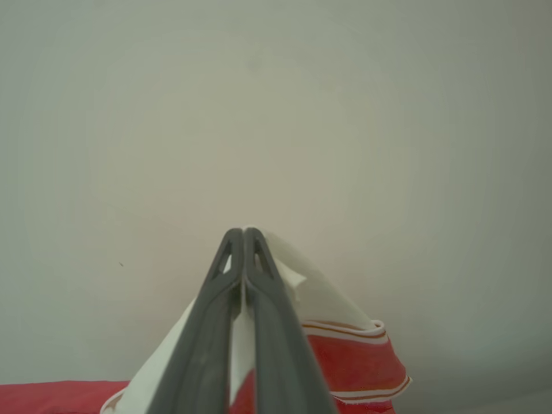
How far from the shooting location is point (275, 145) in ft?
1.061

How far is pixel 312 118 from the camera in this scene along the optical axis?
1.021 ft

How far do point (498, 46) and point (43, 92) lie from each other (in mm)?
495

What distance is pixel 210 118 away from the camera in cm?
32.0

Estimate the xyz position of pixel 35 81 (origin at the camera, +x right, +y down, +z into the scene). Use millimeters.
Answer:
(-285, -150, 306)

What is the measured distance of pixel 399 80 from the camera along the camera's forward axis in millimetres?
293

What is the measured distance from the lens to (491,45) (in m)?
0.279

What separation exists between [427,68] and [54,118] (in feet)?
1.385

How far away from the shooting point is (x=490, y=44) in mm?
278

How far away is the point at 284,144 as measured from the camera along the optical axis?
32.2 centimetres

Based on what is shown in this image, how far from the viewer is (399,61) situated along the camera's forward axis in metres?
0.288

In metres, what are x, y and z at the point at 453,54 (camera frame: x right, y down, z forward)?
(0.174, -0.150, 0.284)

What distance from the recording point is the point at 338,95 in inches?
11.87

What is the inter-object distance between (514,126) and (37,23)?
0.528m

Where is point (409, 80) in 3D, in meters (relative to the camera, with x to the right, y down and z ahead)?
(0.135, -0.129, 0.293)

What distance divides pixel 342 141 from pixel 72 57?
1.055 ft

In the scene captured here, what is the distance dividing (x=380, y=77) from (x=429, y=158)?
0.101m

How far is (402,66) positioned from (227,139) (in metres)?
0.195
